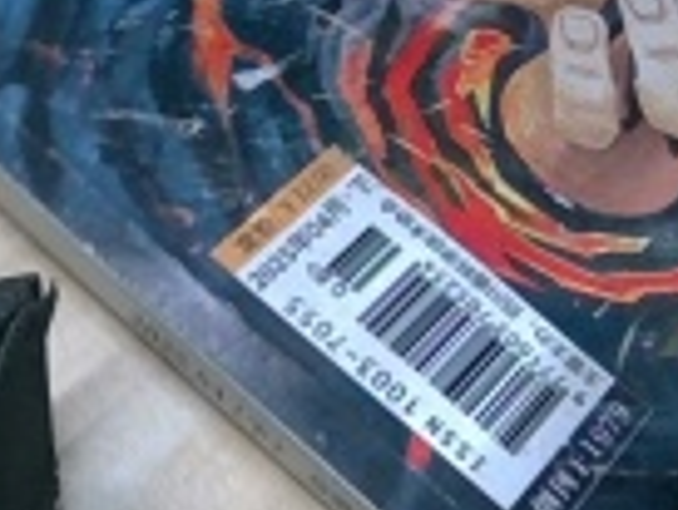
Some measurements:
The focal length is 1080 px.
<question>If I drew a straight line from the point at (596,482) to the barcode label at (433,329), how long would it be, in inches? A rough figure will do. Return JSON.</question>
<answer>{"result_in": 1}</answer>
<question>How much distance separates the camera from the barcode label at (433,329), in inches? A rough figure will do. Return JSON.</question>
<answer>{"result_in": 5}</answer>
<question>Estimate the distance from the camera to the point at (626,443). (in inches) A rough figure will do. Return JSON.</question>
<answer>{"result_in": 4}</answer>
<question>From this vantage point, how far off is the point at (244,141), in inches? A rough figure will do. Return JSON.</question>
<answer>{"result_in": 5}</answer>
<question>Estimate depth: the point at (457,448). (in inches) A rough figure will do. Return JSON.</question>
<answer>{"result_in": 4}</answer>
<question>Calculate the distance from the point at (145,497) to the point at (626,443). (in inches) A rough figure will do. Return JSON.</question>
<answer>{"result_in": 2}</answer>
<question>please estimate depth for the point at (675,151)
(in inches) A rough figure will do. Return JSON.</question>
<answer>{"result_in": 5}</answer>
